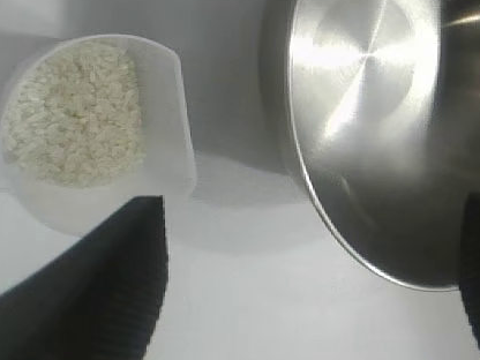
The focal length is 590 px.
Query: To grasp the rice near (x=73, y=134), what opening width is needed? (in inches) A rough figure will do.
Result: ~2 inches
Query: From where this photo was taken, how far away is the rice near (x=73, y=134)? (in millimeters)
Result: ~234 millimeters
